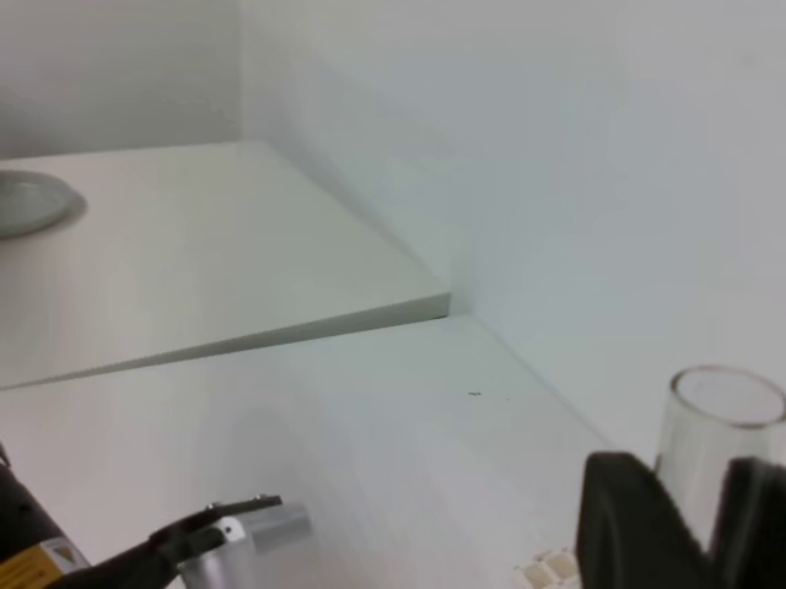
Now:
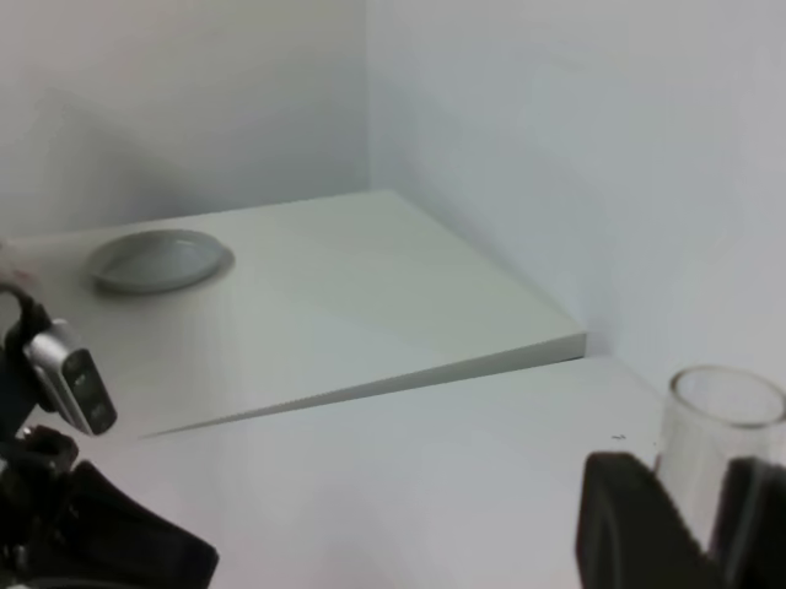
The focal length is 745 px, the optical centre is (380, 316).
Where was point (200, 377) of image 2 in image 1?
[45, 330]
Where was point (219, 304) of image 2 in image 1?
[68, 253]
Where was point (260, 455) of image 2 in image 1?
[110, 413]
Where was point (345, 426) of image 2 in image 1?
[204, 383]
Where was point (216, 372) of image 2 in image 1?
[63, 325]
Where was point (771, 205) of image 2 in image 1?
[625, 171]
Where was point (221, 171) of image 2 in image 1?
[75, 110]
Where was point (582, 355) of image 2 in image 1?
[446, 314]
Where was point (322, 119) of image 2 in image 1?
[189, 61]
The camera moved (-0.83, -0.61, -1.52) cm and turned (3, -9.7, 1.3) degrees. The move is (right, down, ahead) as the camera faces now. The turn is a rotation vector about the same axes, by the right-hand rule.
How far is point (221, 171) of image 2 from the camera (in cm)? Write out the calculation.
In image 1: (75, 110)
Lens distortion: small
With the camera's turn undone = (75, 110) rotated by (-3, 9.7, -1.3) degrees = (213, 166)
Disparity in x = 213 - 221 = -8 px, too small to triangulate
Estimated depth ~ 156.5 cm
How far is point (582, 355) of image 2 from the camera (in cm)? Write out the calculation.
In image 1: (446, 314)
Lens distortion: small
With the camera's turn undone = (446, 314) rotated by (-3, 9.7, -1.3) degrees = (577, 351)
Disparity in x = 577 - 582 = -5 px, too small to triangulate
Estimated depth ~ 92.0 cm
